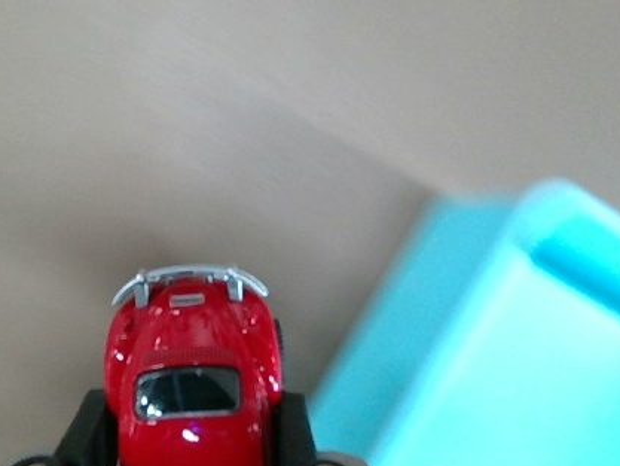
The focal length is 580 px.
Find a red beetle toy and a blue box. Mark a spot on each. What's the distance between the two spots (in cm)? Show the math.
Red beetle toy: at (192, 352), depth ≈ 13.2 cm
Blue box: at (525, 362), depth ≈ 30.8 cm
Offset across the image ≈ 17.2 cm
Depth offset = 30.8 - 13.2 = 17.6 cm
Distance = √(offset across the image² + depth offset²) = √(17.2² + 17.6²) = 24.6 cm
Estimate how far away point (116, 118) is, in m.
0.278
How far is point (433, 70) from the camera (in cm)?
28.5
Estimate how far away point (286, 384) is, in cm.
29.8
